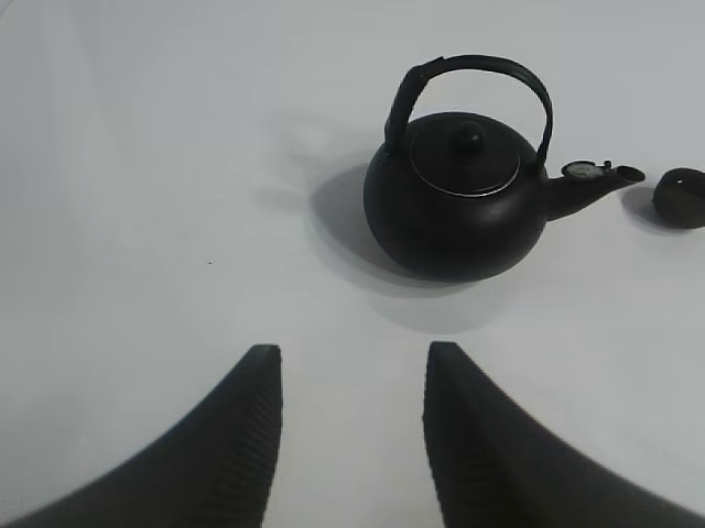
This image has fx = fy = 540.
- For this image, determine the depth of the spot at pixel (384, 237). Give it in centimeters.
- 38 cm
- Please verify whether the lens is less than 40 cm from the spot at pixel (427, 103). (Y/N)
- N
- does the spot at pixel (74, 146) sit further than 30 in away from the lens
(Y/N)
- N
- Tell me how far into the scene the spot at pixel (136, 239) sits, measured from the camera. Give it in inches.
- 17 in
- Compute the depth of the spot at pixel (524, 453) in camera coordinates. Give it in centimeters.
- 8 cm
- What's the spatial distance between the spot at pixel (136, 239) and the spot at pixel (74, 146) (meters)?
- 0.13 m
